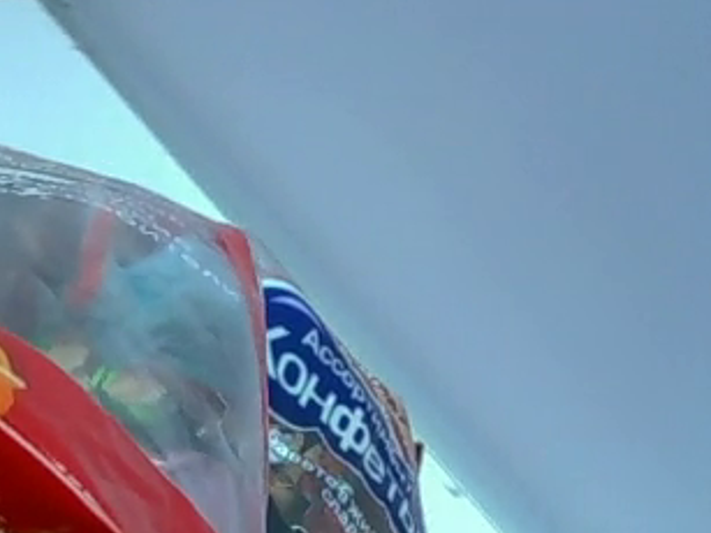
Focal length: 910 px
Please tell me the depth of the spot at column 529, row 515 as seen from the camera.
[a] 0.78 m
[b] 0.10 m
[c] 0.39 m
[d] 0.20 m
[a]
farther from camera: the spot at column 49, row 476 than the spot at column 598, row 86?
[a] Yes
[b] No
[b]
Is the spot at column 533, row 397 more distant from the camera than 0.5 m?
[a] Yes
[b] No
[a]
Now determine: the spot at column 575, row 191 or the spot at column 323, row 269, which is farther from the camera?
[a] the spot at column 323, row 269
[b] the spot at column 575, row 191
[a]
Is the spot at column 554, row 286 less than 0.3 m from the camera?
[a] Yes
[b] No
[b]
